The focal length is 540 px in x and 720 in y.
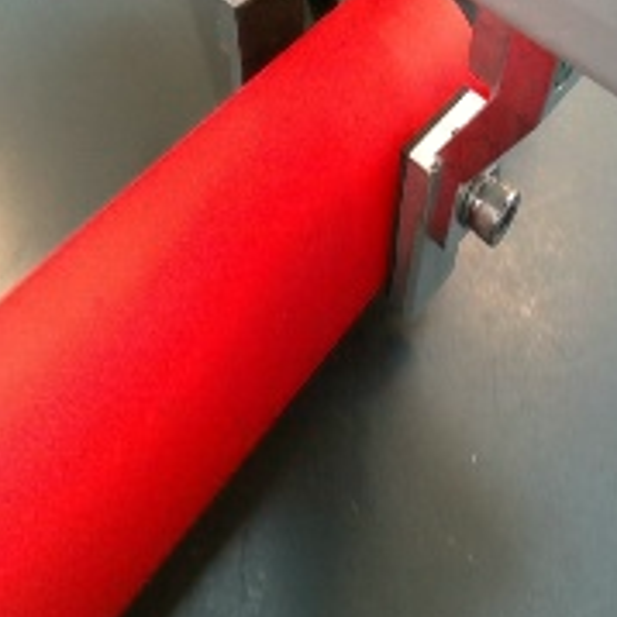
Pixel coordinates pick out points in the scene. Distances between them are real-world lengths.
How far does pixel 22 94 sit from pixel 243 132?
0.11 meters

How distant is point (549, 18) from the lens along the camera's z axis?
0.07 meters

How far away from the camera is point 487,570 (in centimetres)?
12.5

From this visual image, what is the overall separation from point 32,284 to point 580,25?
4.04 inches

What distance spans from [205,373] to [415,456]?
6.2 centimetres

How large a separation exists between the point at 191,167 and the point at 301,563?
7.2 cm

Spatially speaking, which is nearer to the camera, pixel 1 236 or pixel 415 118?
pixel 415 118

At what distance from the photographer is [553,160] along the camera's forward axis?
18.1cm

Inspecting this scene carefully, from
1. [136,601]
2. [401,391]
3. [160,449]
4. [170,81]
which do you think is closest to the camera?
[160,449]

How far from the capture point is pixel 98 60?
19.2 centimetres

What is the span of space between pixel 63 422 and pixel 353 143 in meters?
0.07

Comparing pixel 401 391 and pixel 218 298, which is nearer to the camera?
pixel 218 298

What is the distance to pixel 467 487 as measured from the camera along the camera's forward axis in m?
0.13

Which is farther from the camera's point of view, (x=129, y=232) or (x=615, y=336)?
(x=615, y=336)

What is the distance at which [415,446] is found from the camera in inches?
5.41

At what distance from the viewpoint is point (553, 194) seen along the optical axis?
0.17m

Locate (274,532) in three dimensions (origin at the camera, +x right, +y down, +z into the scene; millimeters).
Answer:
(-8, 40, 127)

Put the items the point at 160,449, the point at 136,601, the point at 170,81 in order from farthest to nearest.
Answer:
the point at 170,81 → the point at 136,601 → the point at 160,449

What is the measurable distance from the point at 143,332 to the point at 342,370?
59 millimetres

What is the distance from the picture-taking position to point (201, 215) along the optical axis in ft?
0.37

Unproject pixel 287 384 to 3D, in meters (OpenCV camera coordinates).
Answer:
(-0.004, 0.012, 0.115)

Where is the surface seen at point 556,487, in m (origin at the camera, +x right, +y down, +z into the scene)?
(0.062, 0.034, 0.134)

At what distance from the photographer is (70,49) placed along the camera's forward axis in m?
0.19
